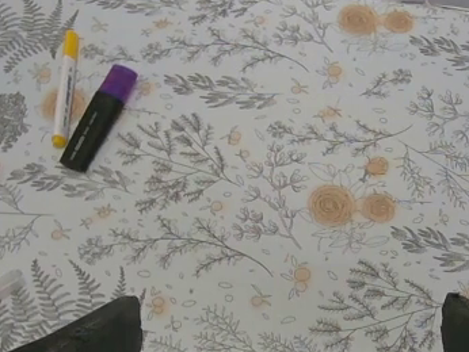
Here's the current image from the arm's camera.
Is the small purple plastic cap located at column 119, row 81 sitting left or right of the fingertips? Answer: left
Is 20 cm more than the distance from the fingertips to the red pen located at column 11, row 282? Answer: No.
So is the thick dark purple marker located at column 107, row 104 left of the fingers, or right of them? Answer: left
